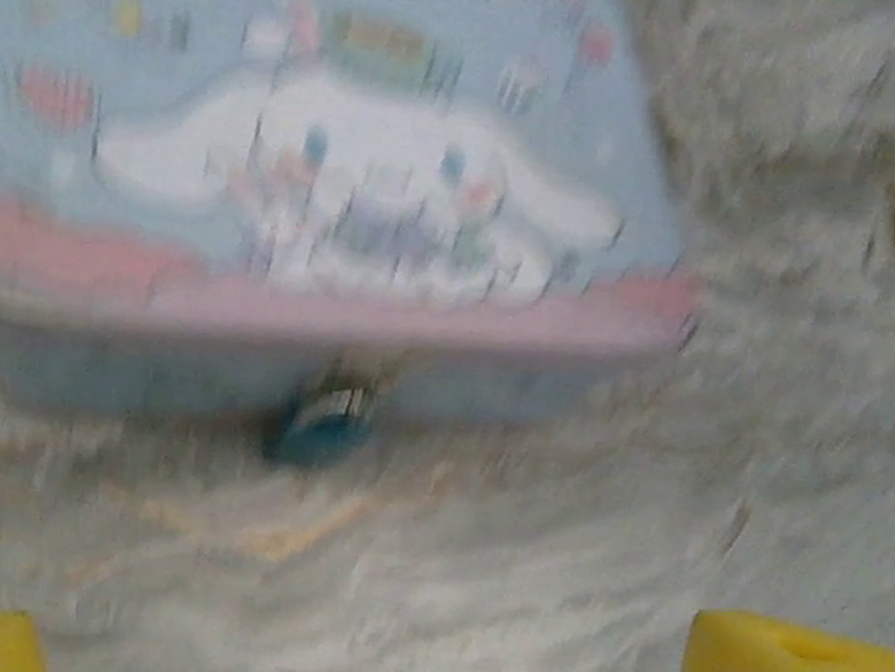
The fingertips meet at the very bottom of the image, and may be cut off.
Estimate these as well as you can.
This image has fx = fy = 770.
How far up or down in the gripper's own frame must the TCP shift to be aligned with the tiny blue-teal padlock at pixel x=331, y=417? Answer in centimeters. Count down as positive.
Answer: 2.4
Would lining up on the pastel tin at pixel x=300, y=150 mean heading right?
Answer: No.
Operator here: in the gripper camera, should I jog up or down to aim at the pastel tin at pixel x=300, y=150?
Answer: up
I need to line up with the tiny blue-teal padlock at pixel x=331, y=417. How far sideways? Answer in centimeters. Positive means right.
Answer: -0.7
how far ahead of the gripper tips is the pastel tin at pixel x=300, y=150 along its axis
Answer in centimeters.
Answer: 10.8
